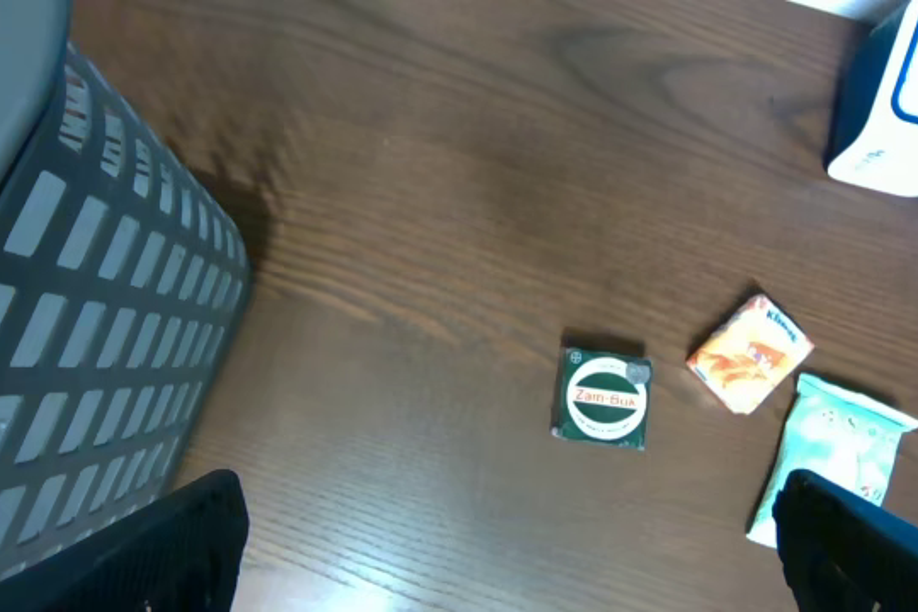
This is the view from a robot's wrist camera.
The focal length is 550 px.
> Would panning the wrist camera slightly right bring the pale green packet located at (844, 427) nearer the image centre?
Yes.
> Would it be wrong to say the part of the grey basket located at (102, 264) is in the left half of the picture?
No.
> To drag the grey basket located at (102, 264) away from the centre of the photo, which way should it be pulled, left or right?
Left.
